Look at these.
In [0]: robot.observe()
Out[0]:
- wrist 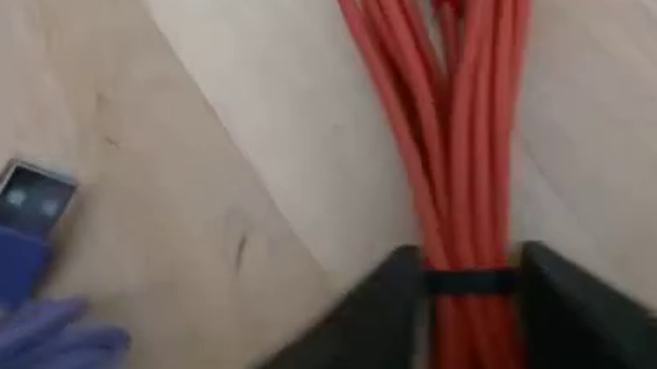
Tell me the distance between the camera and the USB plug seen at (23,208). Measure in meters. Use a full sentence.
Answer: The range from the camera to the USB plug seen at (23,208) is 0.108 m.
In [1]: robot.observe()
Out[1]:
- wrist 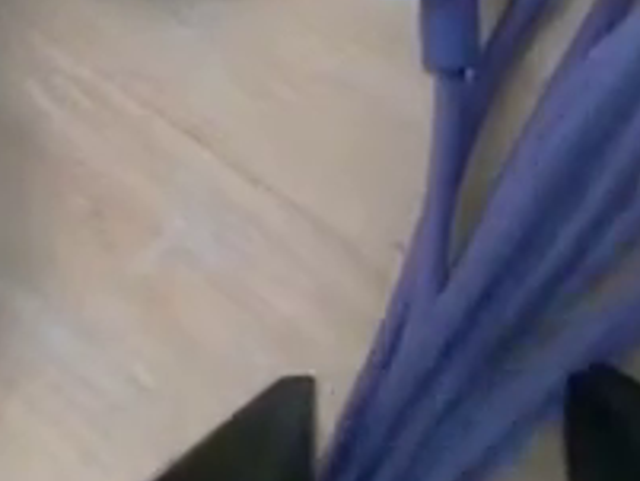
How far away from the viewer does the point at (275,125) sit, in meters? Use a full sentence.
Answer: The estimated depth of the point at (275,125) from the camera is 0.122 m.
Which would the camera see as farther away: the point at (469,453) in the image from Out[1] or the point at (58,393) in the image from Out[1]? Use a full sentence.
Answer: Of the two, the point at (469,453) in the image from Out[1] and the point at (58,393) in the image from Out[1], the farther is the point at (58,393) in the image from Out[1].
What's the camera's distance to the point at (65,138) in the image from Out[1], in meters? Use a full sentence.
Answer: Looking through the camera, the point at (65,138) in the image from Out[1] is about 0.138 m away.
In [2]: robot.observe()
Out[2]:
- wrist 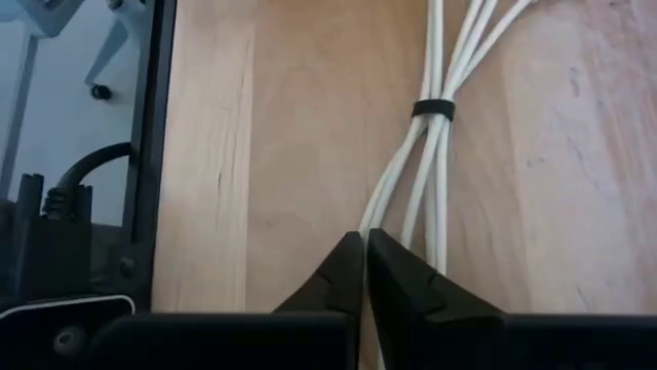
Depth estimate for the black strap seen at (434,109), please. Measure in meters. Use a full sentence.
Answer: Relative to the camera, the black strap seen at (434,109) sits at a depth of 0.115 m.
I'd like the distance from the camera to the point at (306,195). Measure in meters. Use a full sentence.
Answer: The point at (306,195) sits 0.123 m from the camera.
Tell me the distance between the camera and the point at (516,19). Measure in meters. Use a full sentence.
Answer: Relative to the camera, the point at (516,19) sits at a depth of 0.120 m.
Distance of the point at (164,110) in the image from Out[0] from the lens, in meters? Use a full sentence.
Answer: The depth of the point at (164,110) in the image from Out[0] is 0.114 m.
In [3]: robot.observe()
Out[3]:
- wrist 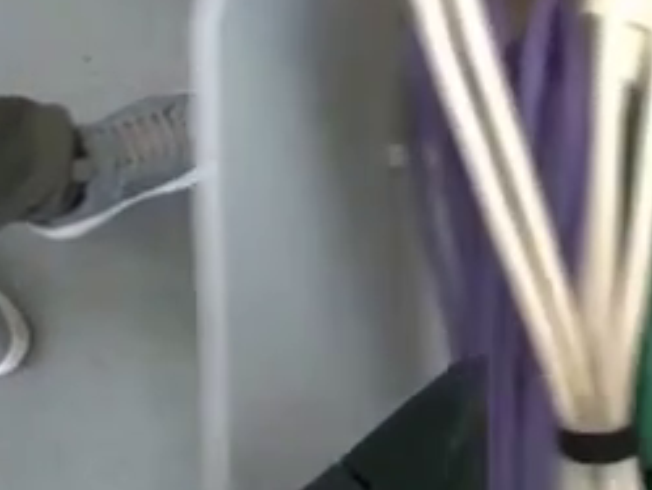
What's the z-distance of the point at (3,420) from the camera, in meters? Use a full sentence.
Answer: Relative to the camera, the point at (3,420) sits at a depth of 1.201 m.
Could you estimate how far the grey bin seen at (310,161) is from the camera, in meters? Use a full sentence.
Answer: The camera sees the grey bin seen at (310,161) at a depth of 0.125 m.
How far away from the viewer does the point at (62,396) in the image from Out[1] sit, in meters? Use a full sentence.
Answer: The point at (62,396) in the image from Out[1] sits 0.144 m from the camera.
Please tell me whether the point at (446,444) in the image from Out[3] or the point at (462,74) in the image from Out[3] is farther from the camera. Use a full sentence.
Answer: Seen from the camera, of the point at (446,444) in the image from Out[3] and the point at (462,74) in the image from Out[3] the further one is the point at (462,74) in the image from Out[3].
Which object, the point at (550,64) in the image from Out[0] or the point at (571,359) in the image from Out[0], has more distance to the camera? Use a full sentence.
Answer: Out of the point at (550,64) in the image from Out[0] and the point at (571,359) in the image from Out[0], the one further from the camera is the point at (550,64) in the image from Out[0].
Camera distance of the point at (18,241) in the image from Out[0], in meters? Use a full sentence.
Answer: Looking through the camera, the point at (18,241) in the image from Out[0] is about 0.105 m away.
